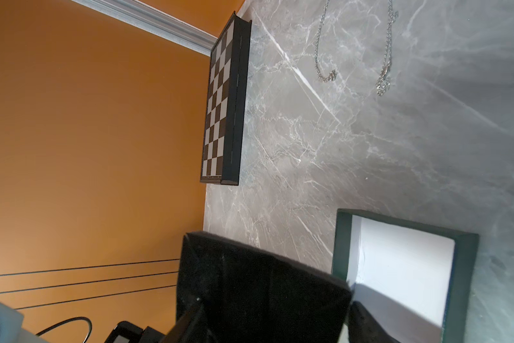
How far does the hand have to reach forward to get level with the box at 405,263? Tell me briefly. Answer: 6.1 centimetres ahead.
left or right of the jaws: the box at 405,263
Answer in a sentence. Answer: It's right for the box at 405,263.
